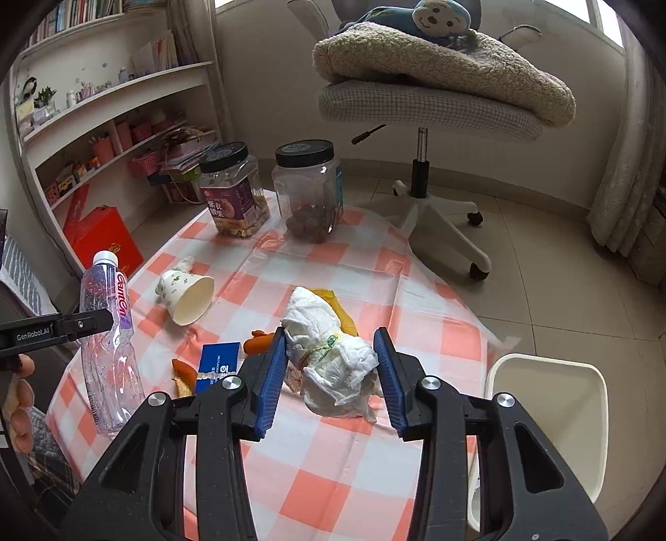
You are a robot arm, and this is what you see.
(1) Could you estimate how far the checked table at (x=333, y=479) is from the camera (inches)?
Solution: 7.3 in
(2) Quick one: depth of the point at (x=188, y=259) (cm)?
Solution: 40.4 cm
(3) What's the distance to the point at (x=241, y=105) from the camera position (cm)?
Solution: 109.6 cm
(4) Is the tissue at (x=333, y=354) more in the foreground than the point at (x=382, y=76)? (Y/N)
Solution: Y
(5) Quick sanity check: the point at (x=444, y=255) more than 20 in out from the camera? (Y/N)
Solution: Y
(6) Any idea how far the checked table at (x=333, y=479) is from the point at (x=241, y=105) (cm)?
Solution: 150.1 cm
